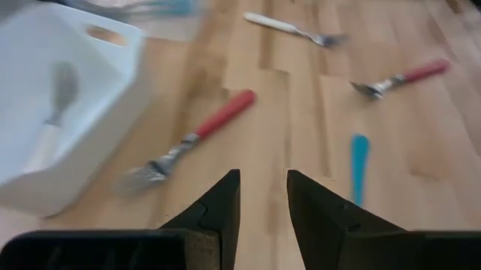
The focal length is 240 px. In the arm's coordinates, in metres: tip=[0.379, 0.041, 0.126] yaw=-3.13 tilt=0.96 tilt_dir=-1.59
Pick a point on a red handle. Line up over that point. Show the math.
Red handle: pixel (244, 98)
Spot straight below the gripper: (248, 242)
Offset right in the image ≈ -0.003 m
Offset up in the image ≈ 0.164 m
Image right, in the arm's axes = (cos(yaw), sin(yaw)) = (cos(-3.13), sin(-3.13)) = (-1.000, -0.012)
Image up, in the arm's axes = (-sin(yaw), cos(yaw)) = (0.012, -1.000)
Move = offset right × image right + offset up × image up = -0.003 × (-1.000, -0.012) + 0.164 × (0.012, -1.000) = (0.005, -0.164) m
New position = tip + move = (0.379, 0.041) + (0.005, -0.164) = (0.384, -0.123) m
Length of the move = √(0.005² + (-0.164)²) = 0.164 m
Lined up already (within 0.02 m)? 0.164 ≥ 0.02, so no
